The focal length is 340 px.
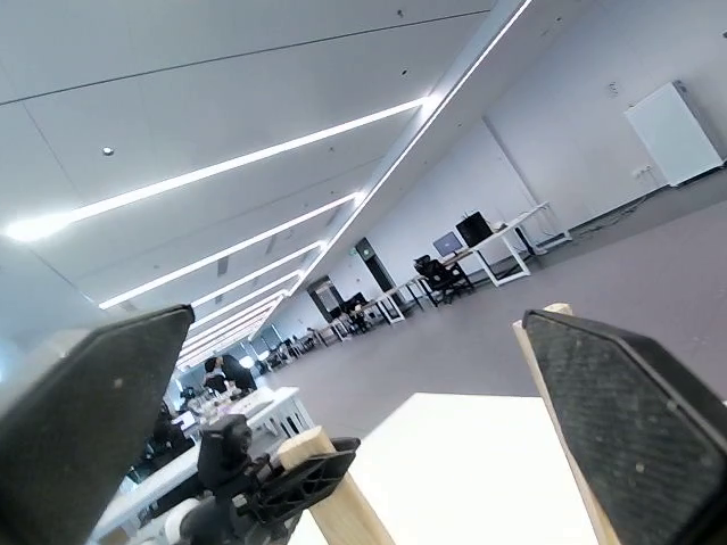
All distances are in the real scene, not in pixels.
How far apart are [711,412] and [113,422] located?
0.097m

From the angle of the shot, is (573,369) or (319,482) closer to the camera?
(573,369)

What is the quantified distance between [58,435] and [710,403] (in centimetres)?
9.7

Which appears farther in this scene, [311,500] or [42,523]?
[311,500]

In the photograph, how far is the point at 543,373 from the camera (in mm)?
85

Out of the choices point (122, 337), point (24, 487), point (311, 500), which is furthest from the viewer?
point (311, 500)

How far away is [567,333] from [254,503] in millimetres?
238

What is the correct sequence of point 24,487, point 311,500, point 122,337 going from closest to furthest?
point 24,487 < point 122,337 < point 311,500

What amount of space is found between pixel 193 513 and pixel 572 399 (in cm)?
28.0

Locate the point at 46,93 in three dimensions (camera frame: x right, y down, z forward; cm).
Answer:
(-164.5, -92.5, 180.7)

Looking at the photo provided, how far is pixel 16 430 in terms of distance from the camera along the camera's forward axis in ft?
0.144

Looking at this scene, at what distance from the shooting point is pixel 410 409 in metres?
0.859

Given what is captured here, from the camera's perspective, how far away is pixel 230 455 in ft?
0.782

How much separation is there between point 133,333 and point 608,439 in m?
0.094

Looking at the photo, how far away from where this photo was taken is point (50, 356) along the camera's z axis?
2.13 inches

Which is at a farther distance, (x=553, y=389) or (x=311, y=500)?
(x=311, y=500)

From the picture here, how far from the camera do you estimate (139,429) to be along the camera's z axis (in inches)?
2.71

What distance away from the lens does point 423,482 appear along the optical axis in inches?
21.18

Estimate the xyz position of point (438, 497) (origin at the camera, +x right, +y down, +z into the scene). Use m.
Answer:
(0.109, 0.328, 0.486)

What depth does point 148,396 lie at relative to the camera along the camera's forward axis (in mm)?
73

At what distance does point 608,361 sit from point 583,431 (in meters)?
0.018

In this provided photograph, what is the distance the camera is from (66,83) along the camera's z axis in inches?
71.89

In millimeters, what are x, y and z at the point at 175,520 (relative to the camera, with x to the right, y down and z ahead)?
(-139, 183, 244)
